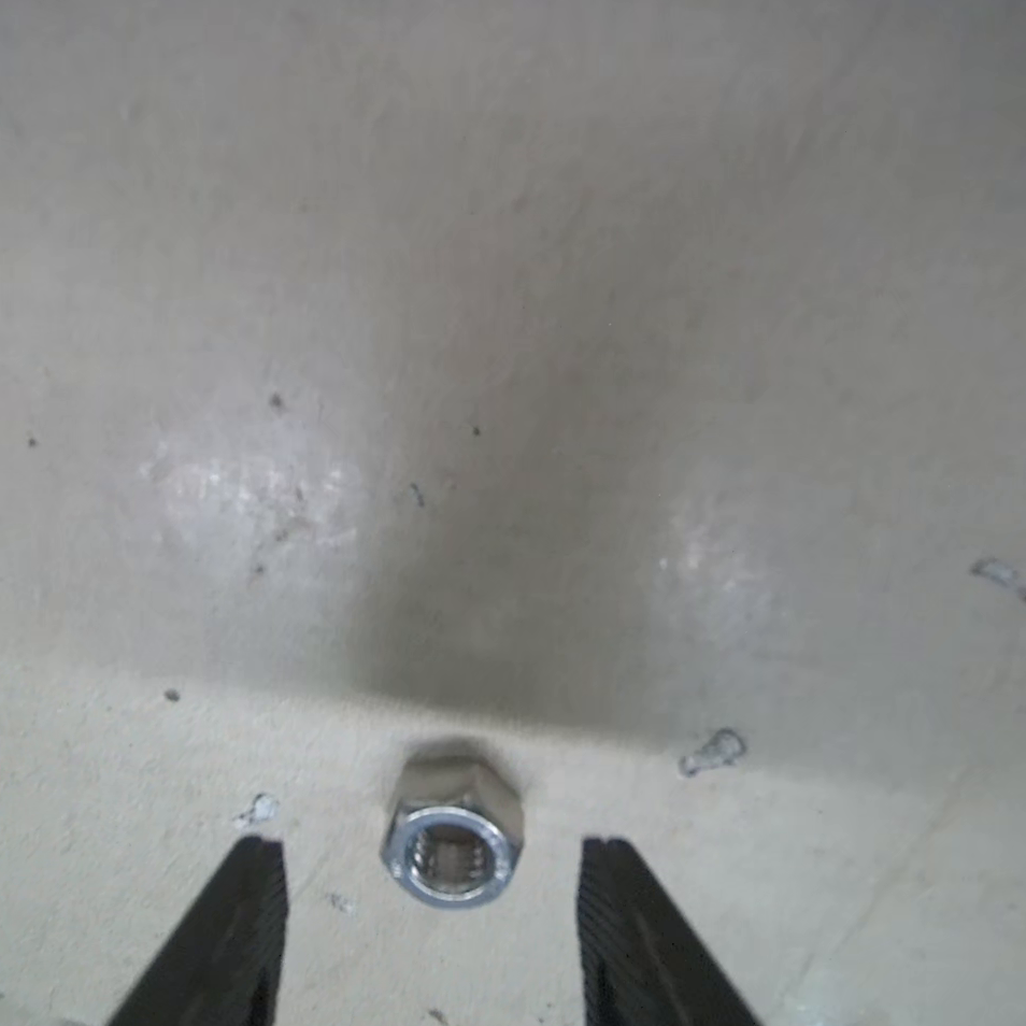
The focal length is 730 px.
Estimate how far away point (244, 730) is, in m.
0.127
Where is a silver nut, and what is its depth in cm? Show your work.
Location: (455, 832)
Edges: (391, 817), (521, 847)
Size in pixels = sqrt((521 - 391)^2 + (847 - 817)^2) = 133 px
Physical size: about 2.2 cm
Depth = focal length * physical size / size in pixels = 730 * 2.2 / 133 = 12.1 cm
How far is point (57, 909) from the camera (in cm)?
14.8
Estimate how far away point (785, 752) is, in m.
0.117
